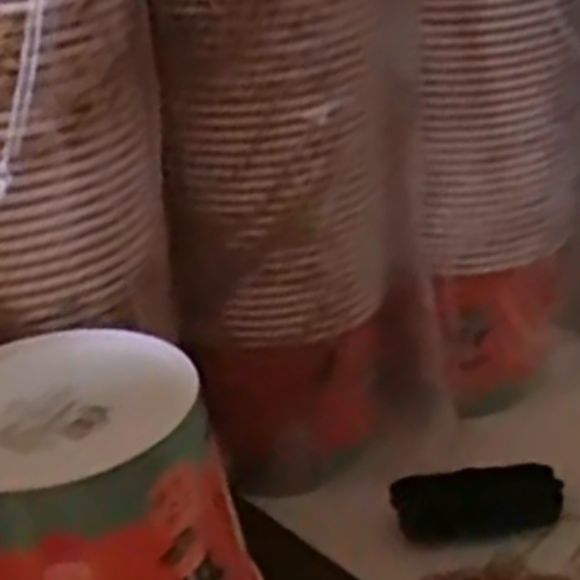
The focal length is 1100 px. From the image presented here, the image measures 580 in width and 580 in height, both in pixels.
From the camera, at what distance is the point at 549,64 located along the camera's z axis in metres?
0.72

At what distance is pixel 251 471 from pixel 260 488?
0.050 ft

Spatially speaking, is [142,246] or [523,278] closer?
[142,246]

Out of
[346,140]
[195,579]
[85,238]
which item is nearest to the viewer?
[195,579]

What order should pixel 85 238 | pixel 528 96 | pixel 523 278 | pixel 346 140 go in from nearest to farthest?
pixel 85 238 → pixel 346 140 → pixel 528 96 → pixel 523 278

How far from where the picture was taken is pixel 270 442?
2.427ft

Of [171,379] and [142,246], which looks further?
[142,246]

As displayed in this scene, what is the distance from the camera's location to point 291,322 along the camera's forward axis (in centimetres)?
71.1

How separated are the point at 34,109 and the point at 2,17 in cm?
4.3

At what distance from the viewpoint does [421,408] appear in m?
0.79

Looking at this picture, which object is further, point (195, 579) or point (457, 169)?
point (457, 169)

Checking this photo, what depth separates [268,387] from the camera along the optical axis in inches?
28.56

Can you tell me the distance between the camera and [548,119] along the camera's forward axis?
742mm

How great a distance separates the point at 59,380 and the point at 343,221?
232mm

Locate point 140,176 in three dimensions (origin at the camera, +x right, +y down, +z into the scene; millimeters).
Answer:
(-76, -58, 571)

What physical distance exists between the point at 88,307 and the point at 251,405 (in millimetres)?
185

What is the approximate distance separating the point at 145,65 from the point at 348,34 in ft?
0.43

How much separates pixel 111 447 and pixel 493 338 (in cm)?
39.8

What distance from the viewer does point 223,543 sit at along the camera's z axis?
0.51 meters

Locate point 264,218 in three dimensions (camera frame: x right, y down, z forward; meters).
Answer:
(-0.015, -0.042, 0.665)

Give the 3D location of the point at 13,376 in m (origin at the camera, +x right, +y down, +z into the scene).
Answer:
(-0.128, 0.040, 0.514)

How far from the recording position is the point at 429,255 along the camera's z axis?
0.75 meters

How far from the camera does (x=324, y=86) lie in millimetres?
633
